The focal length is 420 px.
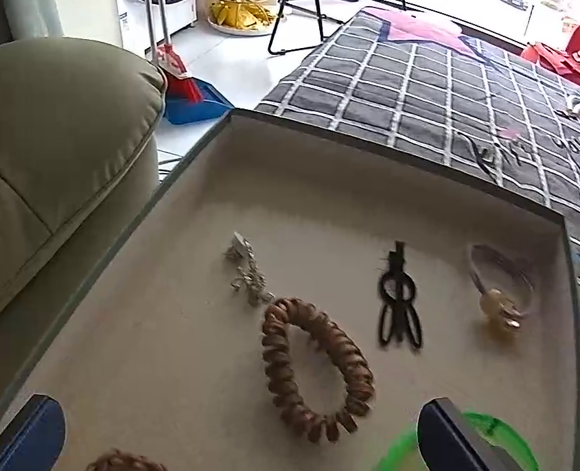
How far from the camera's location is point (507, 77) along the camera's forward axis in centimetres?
44.5

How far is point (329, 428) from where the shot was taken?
14.4 cm

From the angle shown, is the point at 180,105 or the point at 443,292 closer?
the point at 443,292

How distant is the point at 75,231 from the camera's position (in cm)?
44.2

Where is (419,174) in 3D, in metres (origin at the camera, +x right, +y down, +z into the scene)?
(0.073, -0.035, 0.231)

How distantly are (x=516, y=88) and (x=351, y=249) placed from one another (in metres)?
0.358

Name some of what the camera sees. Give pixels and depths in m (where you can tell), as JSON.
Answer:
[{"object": "beige-lined tray", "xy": [386, 165], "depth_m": 0.234}, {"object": "silver charm", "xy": [248, 268], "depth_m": 0.202}, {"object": "black hair clip", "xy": [399, 299], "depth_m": 0.198}, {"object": "brown coil hair tie", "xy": [314, 368]}, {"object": "pale bead", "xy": [499, 289], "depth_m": 0.210}]

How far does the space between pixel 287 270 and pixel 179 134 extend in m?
1.138

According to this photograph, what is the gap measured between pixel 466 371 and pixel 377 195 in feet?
0.357

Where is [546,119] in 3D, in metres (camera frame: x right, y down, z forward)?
(0.274, -0.128, 0.380)

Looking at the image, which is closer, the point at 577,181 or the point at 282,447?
the point at 282,447

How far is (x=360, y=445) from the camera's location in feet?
0.493

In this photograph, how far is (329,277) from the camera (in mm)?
204

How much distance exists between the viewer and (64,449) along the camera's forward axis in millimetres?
131

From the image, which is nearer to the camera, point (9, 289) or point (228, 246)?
point (228, 246)

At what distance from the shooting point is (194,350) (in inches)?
6.70

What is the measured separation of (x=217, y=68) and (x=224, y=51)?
17.9 centimetres

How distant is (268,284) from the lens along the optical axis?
198 millimetres
